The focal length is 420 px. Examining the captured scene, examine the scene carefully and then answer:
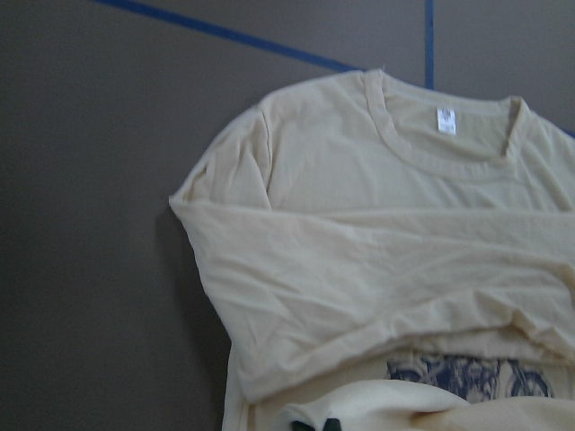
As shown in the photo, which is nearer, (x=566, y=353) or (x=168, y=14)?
(x=168, y=14)

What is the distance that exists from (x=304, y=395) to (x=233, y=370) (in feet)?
0.188

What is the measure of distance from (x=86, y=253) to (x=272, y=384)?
16.4cm

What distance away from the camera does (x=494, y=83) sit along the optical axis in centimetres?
44.3

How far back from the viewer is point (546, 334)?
384 millimetres

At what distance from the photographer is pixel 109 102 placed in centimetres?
32.8

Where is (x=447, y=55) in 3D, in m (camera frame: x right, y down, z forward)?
(0.166, -0.169, 0.434)

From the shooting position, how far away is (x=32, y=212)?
0.295 m

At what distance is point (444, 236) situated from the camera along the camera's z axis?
378 millimetres

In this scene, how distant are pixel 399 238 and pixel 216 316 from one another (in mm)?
170

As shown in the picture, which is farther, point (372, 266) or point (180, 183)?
point (372, 266)

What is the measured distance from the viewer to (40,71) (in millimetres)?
318

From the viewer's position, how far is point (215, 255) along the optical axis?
0.319 m

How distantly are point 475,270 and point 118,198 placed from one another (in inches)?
12.24

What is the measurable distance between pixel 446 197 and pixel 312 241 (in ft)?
0.462

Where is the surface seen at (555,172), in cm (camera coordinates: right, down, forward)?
(27.9, -4.7, 43.4)

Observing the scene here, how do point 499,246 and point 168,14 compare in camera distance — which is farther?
point 499,246

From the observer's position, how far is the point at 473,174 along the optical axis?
0.404 metres

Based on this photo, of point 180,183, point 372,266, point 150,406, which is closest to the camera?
point 150,406

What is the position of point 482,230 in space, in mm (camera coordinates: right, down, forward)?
(183, 12, 392)

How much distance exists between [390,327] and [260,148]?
18.3cm

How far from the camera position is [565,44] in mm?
487

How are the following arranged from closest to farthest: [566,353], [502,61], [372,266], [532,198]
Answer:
[372,266], [566,353], [532,198], [502,61]
